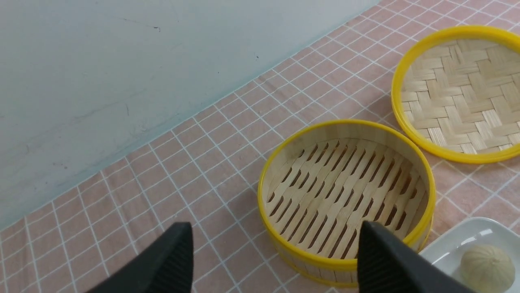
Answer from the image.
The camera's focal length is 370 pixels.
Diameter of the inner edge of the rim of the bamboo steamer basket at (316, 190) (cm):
21.3
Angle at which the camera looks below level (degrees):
47
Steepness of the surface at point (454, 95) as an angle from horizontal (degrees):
22
